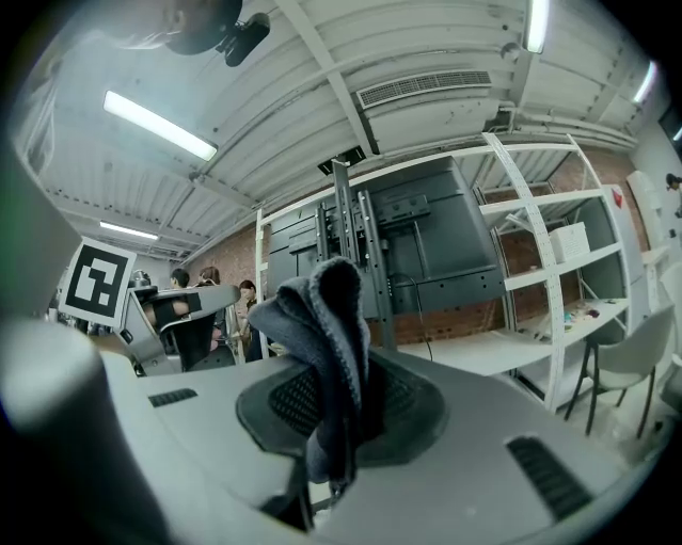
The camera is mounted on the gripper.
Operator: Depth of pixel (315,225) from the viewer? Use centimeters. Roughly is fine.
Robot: Somewhere near 69 cm.
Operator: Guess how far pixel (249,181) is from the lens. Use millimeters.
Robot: Close to 2104 mm.
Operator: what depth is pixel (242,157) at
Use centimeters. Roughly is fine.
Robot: Looks like 164 cm.
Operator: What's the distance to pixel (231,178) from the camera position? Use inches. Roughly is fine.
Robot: 77 in from the camera.
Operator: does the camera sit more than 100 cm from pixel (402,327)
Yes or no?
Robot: yes
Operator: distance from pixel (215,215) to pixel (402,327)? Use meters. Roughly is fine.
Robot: Roughly 3.82 m in a straight line.
